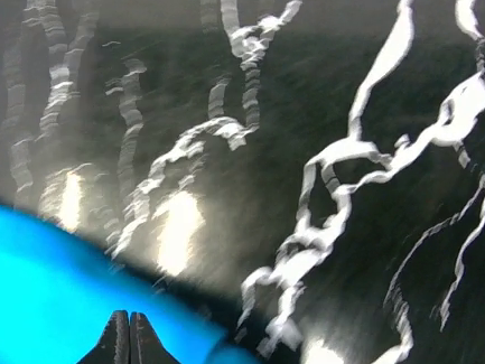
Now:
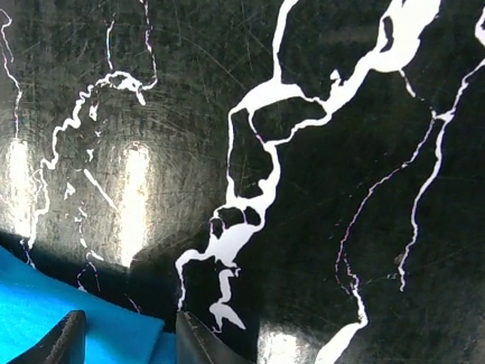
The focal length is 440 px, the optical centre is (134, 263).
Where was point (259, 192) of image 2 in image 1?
[327, 225]
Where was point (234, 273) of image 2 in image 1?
[299, 291]
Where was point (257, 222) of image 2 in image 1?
[323, 250]
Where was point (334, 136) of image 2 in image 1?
[397, 188]
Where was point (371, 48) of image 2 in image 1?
[434, 122]
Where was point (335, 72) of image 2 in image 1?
[404, 136]
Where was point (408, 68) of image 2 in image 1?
[465, 139]
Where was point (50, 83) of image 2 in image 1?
[160, 122]
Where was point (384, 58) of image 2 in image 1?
[445, 130]
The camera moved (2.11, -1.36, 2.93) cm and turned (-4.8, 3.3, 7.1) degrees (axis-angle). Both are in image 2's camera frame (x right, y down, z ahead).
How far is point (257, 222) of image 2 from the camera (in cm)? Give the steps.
Match in image 1: (323, 250)
Lens distortion: small
Without the rotation = (323, 250) rotated by (4.8, -3.3, -7.1) degrees = (290, 192)
Parallax in x = 290 − 257 = 33 px
Pixels from centre = 290 − 134 = 156 px
Depth = (focal length × move right − pixels from centre × move ahead) ÷ parallax = (440 × 2.11 − 156 × 2.93) ÷ 33 = (928.4 − 457.08) ÷ 33 = 471.32 ÷ 33 = 14.3 cm
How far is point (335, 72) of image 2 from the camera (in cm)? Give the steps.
Match in image 1: (404, 136)
Lens distortion: small
Without the rotation = (404, 136) rotated by (4.8, -3.3, -7.1) degrees = (358, 69)
Parallax in x = 358 − 335 = 23 px
Pixels from centre = 358 − 134 = 224 px
Depth = (focal length × move right − pixels from centre × move ahead) ÷ parallax = (440 × 2.11 − 224 × 2.93) ÷ 23 = (928.4 − 656.32) ÷ 23 = 272.08 ÷ 23 = 11.8 cm
